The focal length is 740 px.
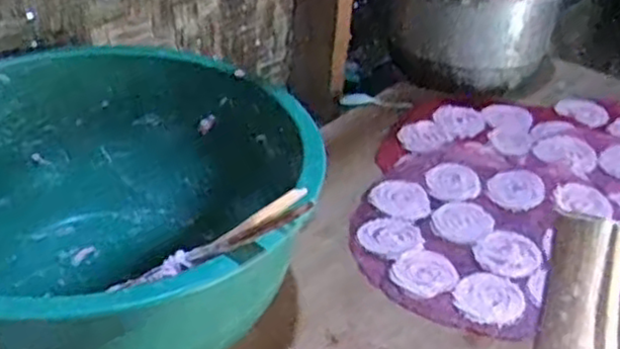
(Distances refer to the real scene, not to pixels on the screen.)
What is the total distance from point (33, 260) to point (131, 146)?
0.18 metres

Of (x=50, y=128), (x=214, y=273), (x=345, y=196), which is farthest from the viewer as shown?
(x=345, y=196)

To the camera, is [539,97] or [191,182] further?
[539,97]

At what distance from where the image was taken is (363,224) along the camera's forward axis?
94.6 cm

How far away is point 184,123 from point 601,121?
0.65 metres

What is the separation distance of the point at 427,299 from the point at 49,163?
48.9 centimetres

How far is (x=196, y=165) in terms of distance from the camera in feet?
3.08

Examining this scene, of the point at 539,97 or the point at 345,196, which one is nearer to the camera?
the point at 345,196

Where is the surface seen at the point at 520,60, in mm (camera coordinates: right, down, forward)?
(339, -184, 1192)

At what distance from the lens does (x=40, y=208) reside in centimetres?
90.1

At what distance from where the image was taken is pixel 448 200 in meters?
1.00

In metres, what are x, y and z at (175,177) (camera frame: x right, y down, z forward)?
(-0.170, 0.004, 0.947)

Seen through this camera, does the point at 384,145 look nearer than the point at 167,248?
No

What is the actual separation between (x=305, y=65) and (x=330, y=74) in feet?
0.17

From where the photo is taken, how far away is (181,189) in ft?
3.12

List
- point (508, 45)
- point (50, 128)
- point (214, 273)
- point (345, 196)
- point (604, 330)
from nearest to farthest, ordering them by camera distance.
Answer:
point (604, 330) → point (214, 273) → point (50, 128) → point (345, 196) → point (508, 45)

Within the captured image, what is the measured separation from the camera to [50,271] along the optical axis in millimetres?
865

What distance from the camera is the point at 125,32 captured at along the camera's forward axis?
102.5cm

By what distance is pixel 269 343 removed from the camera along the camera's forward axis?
765 millimetres

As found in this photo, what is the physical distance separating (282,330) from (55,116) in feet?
1.28

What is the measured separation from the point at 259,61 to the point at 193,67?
1.202 feet

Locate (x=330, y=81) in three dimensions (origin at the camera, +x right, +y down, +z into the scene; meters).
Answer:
(0.035, -0.161, 1.290)

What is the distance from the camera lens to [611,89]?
4.054 ft
